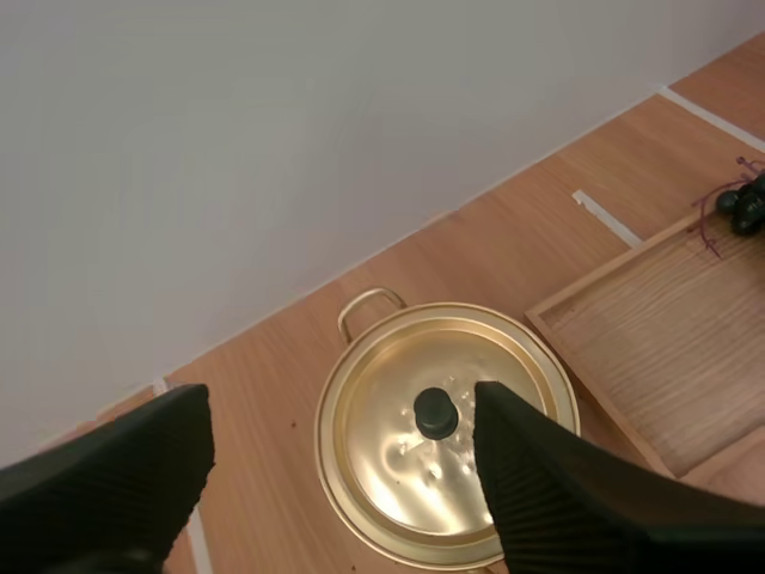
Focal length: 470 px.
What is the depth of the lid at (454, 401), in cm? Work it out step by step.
True size ~ 17.1 cm
Endpoints: (367, 544), (507, 317)
Apparent size = sqrt((507 - 367)**2 + (544 - 317)**2) = 267 px
Distance from the camera = focal length * true size / apparent size = 470 * 17.1 / 267 = 30.1 cm
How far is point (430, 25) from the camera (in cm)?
32.5
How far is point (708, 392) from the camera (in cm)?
33.2
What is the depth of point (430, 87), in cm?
36.4
